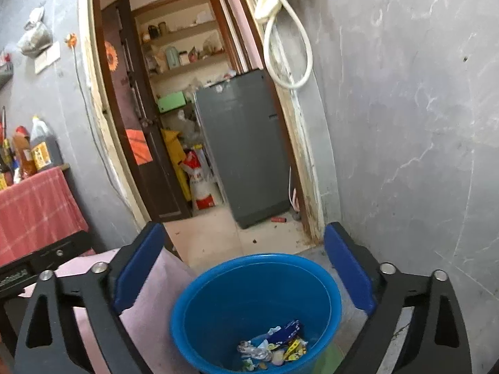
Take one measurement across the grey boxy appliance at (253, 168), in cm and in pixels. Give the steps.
Real span ≈ 84.4 cm
Edge pixels: (229, 80), (267, 219)
Span in the image = √((267 − 229)² + (219 − 80)²) = 144 px
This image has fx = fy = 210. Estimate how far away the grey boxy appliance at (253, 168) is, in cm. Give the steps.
Distance = focal length × real span ÷ span in the image = 210 × 84.4 ÷ 144 = 123.1 cm
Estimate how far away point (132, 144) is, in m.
1.494
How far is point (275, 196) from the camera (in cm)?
125.9
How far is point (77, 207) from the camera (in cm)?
66.6
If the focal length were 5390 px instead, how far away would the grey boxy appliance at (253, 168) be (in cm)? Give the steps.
Distance = focal length × real span ÷ span in the image = 5390 × 84.4 ÷ 144 = 3159.1 cm
